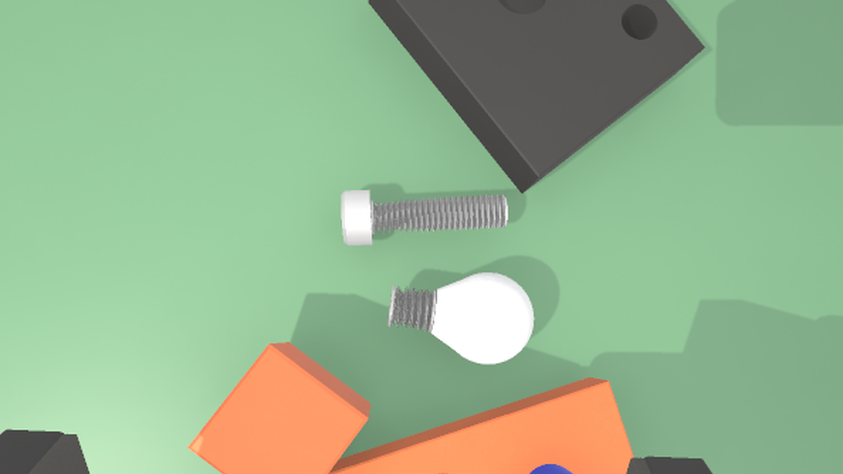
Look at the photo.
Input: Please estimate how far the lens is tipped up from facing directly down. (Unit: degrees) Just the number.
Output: 11
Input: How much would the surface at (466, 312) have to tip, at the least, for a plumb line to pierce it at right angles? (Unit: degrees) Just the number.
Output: 31
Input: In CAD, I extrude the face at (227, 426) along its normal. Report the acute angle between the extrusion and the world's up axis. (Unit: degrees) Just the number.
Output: 0
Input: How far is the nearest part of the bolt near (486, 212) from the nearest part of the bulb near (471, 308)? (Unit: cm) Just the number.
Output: 1.3
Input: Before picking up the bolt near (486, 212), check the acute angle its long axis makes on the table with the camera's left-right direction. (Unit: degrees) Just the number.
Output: 4
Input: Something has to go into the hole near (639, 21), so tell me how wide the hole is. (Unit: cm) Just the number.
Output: 1.1
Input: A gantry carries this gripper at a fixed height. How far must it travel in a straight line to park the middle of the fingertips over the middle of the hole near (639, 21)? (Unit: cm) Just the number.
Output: 13.9
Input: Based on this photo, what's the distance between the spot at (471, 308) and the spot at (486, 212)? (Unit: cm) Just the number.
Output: 3.1
